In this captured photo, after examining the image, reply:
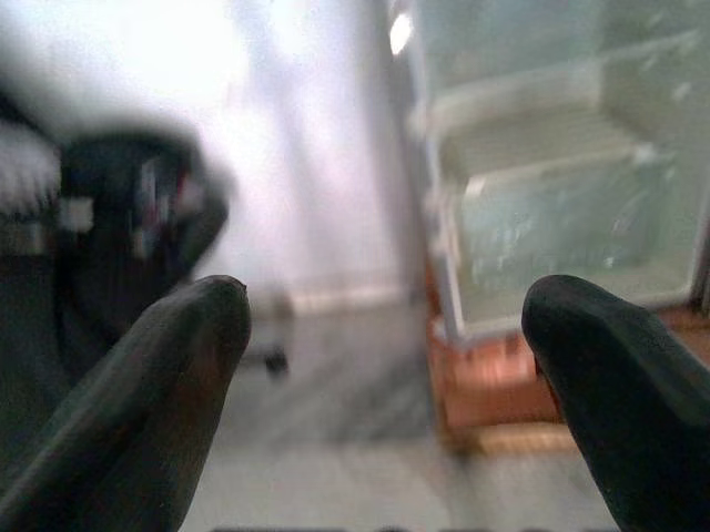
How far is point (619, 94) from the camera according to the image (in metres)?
0.842

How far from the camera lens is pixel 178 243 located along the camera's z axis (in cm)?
88.5

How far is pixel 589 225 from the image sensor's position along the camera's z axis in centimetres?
82.8

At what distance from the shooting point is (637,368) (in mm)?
67

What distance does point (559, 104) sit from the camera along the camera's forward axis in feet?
3.055

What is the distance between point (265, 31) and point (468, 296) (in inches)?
27.55

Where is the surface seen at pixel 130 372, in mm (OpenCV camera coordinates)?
(-32, 15, 63)

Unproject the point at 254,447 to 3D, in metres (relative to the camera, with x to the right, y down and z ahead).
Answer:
(-0.232, 0.408, 1.005)

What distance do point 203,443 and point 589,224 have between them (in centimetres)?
88.0

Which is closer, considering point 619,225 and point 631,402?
point 631,402

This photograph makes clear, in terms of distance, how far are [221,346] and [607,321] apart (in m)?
0.069

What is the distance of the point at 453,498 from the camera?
32.85 inches

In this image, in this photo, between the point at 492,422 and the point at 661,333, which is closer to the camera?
the point at 661,333

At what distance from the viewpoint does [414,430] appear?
3.140 feet

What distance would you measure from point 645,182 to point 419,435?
2.115ft

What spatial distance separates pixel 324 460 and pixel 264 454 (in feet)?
0.459

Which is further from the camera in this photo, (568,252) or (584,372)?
(568,252)

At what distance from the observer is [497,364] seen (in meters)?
0.923

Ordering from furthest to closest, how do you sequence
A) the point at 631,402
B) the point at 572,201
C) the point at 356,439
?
the point at 356,439 → the point at 572,201 → the point at 631,402

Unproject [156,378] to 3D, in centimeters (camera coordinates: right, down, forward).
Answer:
(-2.9, 1.6, 6.4)

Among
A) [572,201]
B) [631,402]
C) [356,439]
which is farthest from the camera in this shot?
[356,439]

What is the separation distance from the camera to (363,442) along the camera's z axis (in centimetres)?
95.9

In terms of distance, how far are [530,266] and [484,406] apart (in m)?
0.294
